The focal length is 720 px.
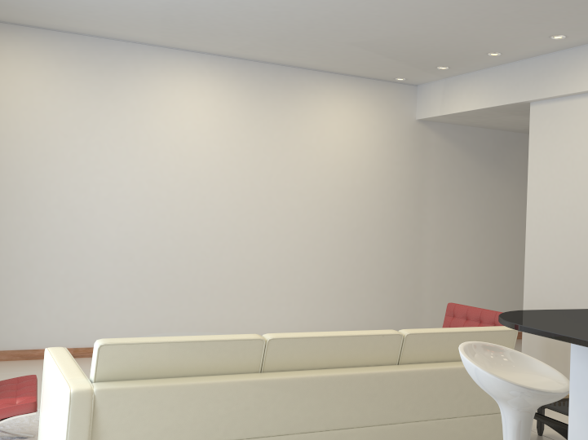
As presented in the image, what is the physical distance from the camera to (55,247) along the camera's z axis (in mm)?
7173

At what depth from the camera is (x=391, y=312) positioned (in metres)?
8.78

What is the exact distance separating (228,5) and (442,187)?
422cm

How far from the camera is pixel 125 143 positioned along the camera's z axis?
7410mm

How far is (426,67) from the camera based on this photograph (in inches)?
306

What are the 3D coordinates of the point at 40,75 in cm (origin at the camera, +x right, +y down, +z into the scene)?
(-245, -141, 705)

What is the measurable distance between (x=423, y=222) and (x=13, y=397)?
18.8 feet

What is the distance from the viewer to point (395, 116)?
8734 mm

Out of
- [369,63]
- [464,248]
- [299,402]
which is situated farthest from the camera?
[464,248]

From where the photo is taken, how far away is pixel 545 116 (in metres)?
6.94

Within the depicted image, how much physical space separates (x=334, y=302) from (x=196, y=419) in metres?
5.18

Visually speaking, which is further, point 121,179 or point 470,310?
point 121,179

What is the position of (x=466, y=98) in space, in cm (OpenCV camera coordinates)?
(193, -137, 795)

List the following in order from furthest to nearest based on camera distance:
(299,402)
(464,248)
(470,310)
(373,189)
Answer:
(464,248) → (373,189) → (470,310) → (299,402)

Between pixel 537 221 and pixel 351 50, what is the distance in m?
2.51

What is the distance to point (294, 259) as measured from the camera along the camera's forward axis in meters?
8.23

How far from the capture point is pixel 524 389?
2.67 meters

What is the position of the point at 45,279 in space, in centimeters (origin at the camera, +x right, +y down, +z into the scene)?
(-239, 56, 714)

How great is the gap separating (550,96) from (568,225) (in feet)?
4.08

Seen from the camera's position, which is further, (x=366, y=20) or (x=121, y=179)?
(x=121, y=179)

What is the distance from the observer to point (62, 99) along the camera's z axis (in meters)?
7.14

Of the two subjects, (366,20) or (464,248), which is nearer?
(366,20)

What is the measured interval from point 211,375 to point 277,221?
15.6ft
